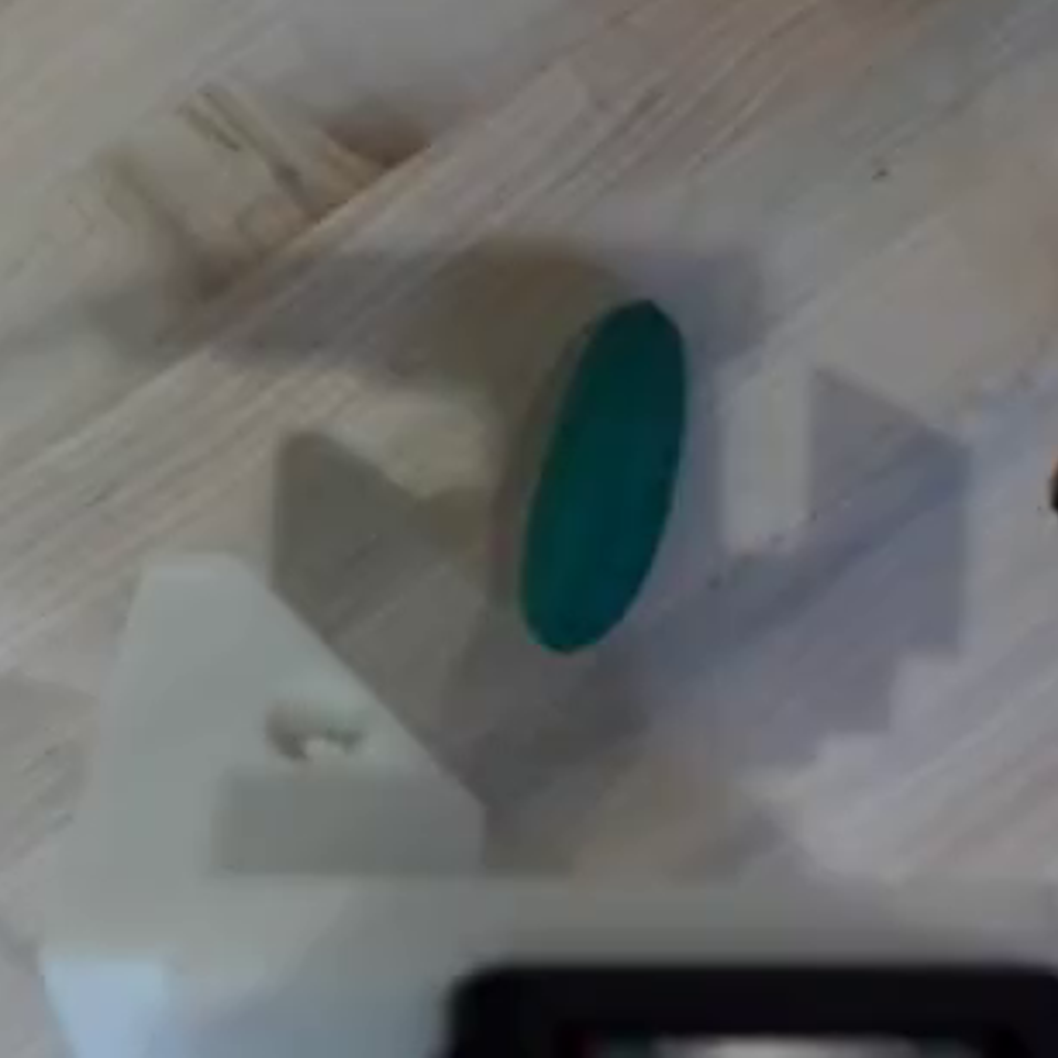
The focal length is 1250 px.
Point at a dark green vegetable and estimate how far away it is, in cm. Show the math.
Pixel: (604, 473)
Opposite edges: (571, 651), (636, 302)
Apparent span = √((636 − 571)² + (651 − 302)²) = 355 px
True span ≈ 9.2 cm
Distance from the camera = focal length × true span ÷ apparent span = 1250 × 9.2 ÷ 355 = 32.4 cm
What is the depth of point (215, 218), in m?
0.335
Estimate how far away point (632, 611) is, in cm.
33.4
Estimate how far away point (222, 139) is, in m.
0.337
